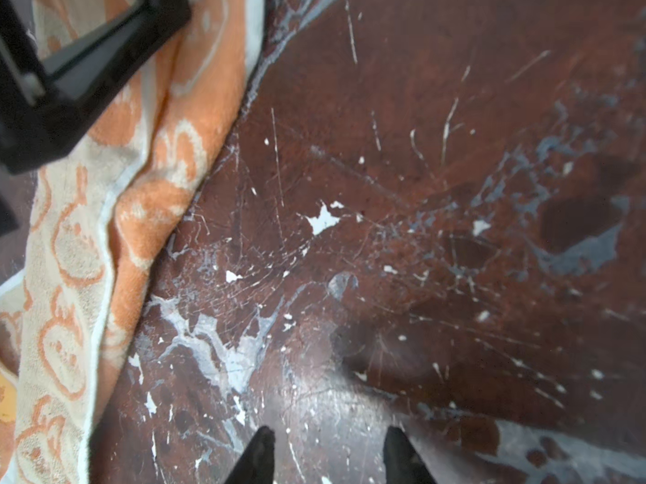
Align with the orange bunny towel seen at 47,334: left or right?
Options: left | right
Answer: left
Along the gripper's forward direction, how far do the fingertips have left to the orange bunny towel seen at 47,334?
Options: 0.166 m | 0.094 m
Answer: 0.094 m
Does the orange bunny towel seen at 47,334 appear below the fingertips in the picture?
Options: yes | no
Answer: no
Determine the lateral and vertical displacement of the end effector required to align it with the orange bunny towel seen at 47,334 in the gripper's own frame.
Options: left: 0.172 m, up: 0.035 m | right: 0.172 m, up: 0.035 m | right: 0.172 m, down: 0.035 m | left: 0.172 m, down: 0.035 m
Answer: left: 0.172 m, down: 0.035 m
